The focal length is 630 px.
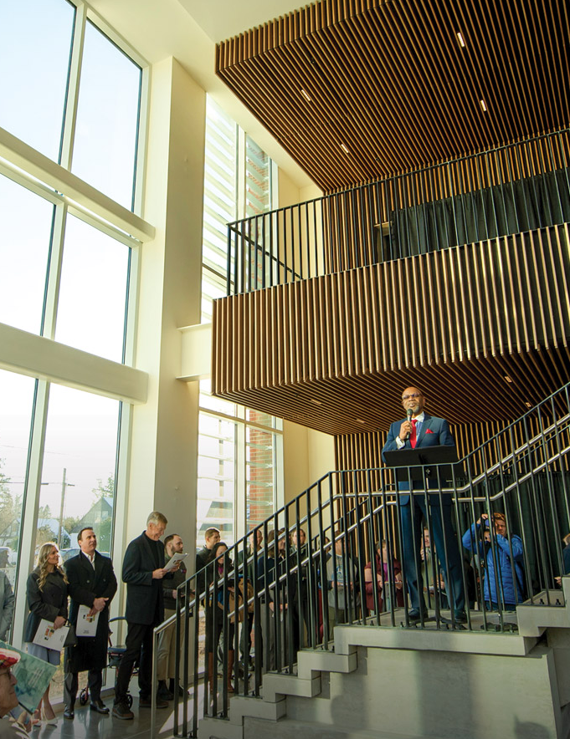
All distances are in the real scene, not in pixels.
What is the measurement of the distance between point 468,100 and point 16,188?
6.19 m

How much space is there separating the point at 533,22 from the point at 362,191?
302 cm

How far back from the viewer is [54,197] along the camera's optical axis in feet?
26.8

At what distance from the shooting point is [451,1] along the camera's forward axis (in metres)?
7.39

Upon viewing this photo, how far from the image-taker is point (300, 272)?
28.4 ft

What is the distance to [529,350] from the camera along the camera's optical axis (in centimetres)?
658

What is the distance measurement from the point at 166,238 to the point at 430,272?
13.9 ft

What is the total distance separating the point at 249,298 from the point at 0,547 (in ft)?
13.6

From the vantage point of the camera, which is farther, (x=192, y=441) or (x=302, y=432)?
(x=302, y=432)

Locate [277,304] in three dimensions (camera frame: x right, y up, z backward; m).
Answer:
(-0.09, 0.85, -8.30)

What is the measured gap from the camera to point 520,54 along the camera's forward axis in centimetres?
796

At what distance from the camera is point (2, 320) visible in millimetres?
7191

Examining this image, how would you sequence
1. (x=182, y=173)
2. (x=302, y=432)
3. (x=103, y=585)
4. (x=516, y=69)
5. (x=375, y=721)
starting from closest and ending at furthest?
(x=375, y=721) → (x=103, y=585) → (x=516, y=69) → (x=182, y=173) → (x=302, y=432)

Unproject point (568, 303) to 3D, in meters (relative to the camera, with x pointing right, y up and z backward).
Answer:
(2.95, 0.69, -6.48)

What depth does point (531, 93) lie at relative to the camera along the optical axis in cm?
862

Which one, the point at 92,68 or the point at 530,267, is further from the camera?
the point at 92,68

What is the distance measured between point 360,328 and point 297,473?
6.04 metres

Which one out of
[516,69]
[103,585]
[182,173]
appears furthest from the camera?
[182,173]

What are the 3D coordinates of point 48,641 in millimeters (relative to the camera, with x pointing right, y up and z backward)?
(-2081, -2404, -5750)

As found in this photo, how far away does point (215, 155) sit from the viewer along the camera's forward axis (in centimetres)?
1174

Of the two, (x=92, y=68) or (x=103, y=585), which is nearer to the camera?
(x=103, y=585)

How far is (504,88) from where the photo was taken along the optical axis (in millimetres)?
8582

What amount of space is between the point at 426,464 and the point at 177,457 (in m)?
5.48
